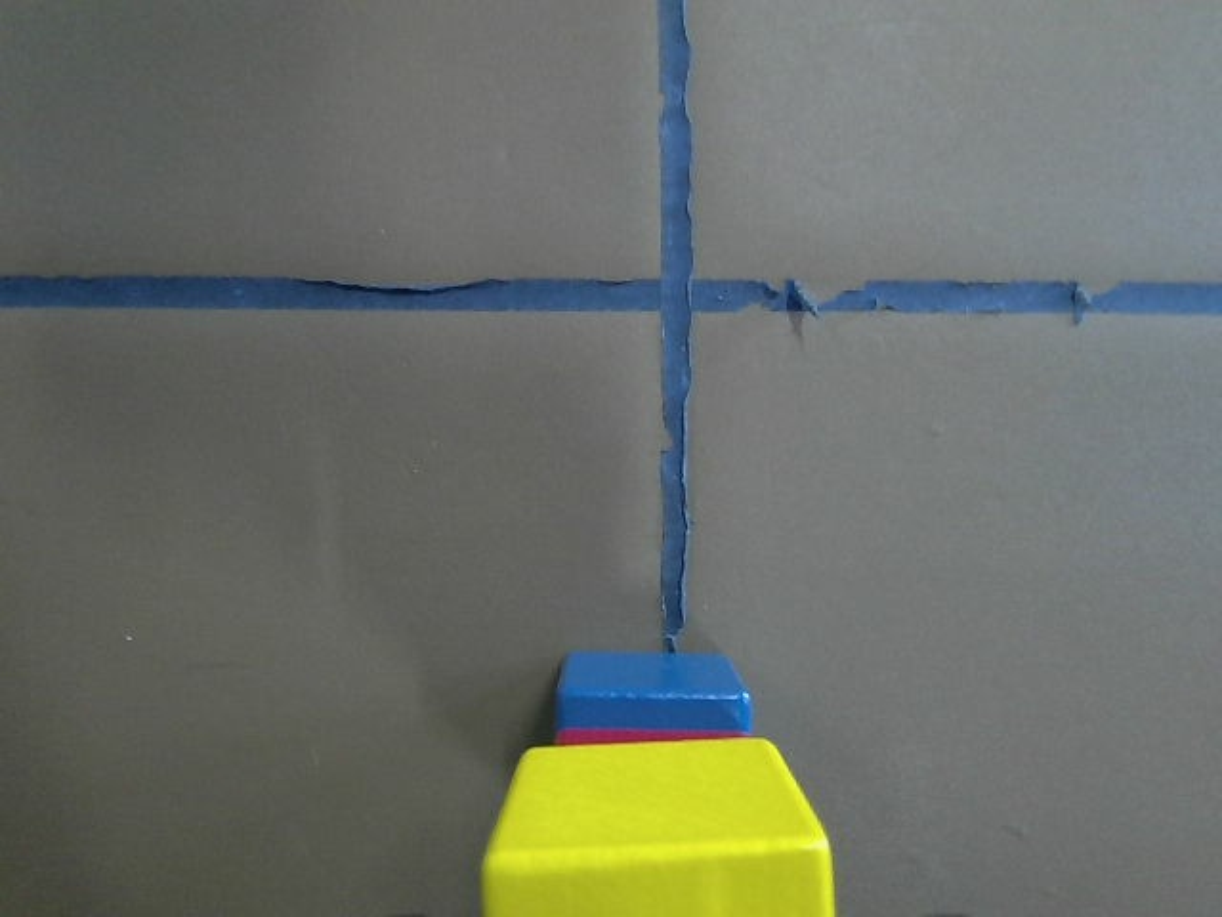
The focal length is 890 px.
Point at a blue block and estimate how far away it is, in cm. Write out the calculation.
Location: (684, 692)
Opposite edges: (558, 691), (747, 693)
Apparent size = √((747 − 558)² + (693 − 691)²) = 189 px
True size ≈ 4.8 cm
Depth = focal length × true size ÷ apparent size = 890 × 4.8 ÷ 189 = 22.6 cm
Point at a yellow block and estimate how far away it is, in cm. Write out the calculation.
Location: (652, 830)
Opposite edges: (497, 827), (820, 827)
Apparent size = 820 − 497 = 323 px
True size ≈ 5.3 cm
Depth = focal length × true size ÷ apparent size = 890 × 5.3 ÷ 323 = 14.6 cm
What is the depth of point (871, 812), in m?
0.274
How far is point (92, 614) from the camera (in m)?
0.273
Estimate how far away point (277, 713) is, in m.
0.274
